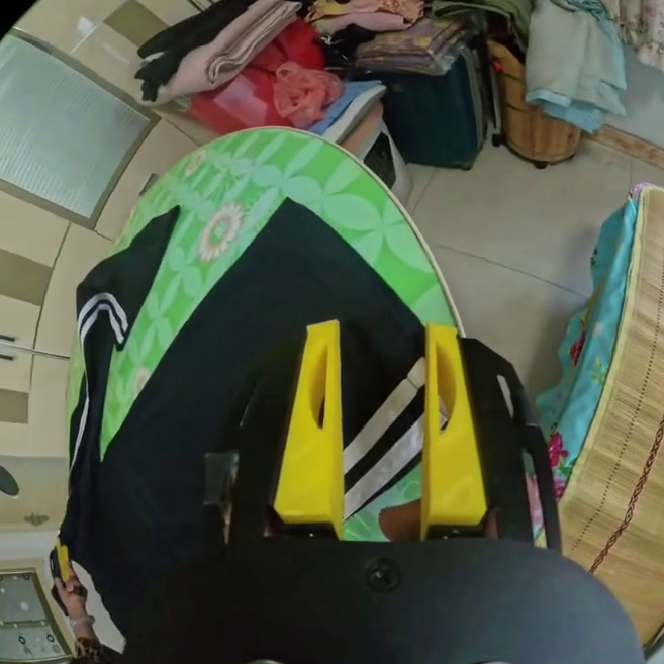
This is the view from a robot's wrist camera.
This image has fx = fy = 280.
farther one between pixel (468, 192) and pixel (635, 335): pixel (468, 192)
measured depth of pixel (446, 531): 52 millimeters
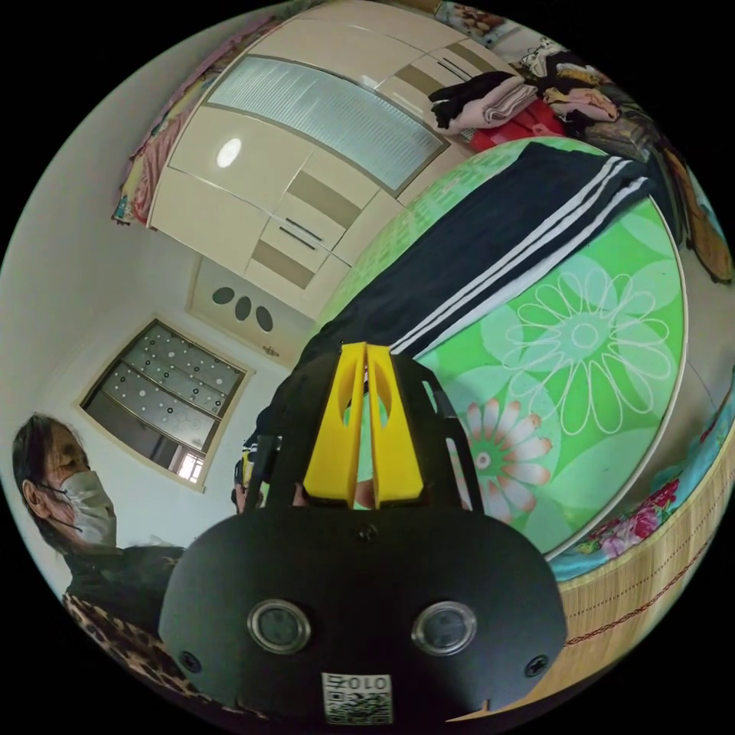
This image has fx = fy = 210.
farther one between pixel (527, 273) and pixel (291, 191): pixel (291, 191)
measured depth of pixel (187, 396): 1709 millimeters
